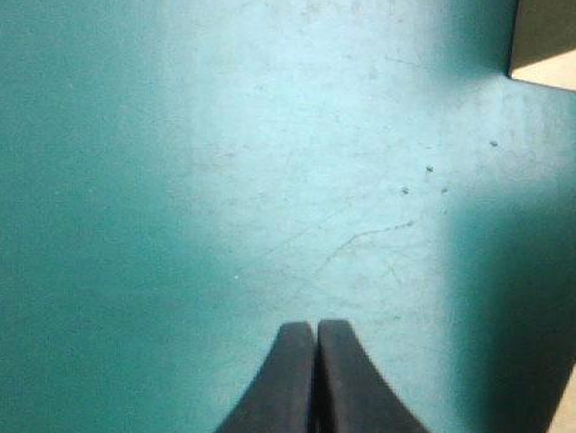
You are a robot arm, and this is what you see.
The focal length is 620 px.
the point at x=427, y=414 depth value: 25.6 centimetres
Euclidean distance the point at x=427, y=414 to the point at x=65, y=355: 14.3 centimetres
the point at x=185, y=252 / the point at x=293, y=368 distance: 14.6 centimetres
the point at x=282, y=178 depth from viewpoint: 24.2 centimetres
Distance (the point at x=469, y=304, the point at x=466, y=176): 5.4 centimetres
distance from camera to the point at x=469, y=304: 25.8 centimetres
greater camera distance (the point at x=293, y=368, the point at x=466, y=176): The point at x=466, y=176
